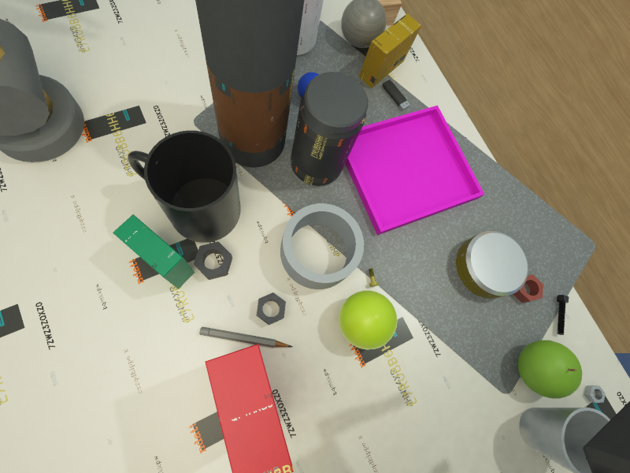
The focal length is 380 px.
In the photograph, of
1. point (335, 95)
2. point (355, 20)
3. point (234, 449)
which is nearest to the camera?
point (234, 449)

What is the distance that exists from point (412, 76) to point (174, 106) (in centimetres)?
35.8

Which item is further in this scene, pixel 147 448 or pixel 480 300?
pixel 480 300

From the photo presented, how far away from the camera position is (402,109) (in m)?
0.563

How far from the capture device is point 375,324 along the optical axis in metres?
0.406

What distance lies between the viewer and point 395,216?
0.514 m

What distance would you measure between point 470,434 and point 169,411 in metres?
0.348

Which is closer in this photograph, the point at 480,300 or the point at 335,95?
the point at 335,95

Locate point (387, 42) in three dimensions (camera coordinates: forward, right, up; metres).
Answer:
(0.510, 0.097, 0.259)

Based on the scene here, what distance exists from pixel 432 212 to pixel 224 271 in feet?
0.920

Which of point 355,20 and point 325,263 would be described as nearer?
point 325,263

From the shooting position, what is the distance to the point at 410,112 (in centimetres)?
56.9

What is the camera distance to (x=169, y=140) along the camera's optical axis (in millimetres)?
387

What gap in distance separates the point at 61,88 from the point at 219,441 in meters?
0.454

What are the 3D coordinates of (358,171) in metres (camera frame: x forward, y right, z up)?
(0.525, 0.060, 0.090)

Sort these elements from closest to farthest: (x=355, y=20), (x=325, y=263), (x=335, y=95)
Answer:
(x=335, y=95) → (x=325, y=263) → (x=355, y=20)

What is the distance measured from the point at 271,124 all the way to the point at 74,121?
24.8cm

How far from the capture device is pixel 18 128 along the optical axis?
1.363 feet

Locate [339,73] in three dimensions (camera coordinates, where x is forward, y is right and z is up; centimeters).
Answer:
(39.4, 2.6, 16.9)

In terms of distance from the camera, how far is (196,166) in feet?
1.500

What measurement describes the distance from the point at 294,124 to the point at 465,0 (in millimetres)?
710

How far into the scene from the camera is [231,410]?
0.847ft

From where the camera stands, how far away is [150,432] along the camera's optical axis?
40.5cm
